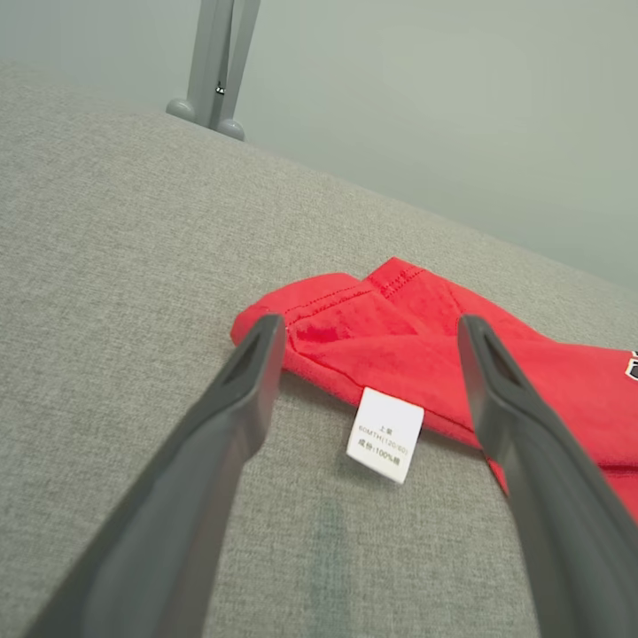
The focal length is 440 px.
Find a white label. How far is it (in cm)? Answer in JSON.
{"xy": [389, 419], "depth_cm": 15.9}
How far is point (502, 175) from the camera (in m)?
0.622
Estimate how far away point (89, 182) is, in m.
0.214
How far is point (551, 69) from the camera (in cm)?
52.6
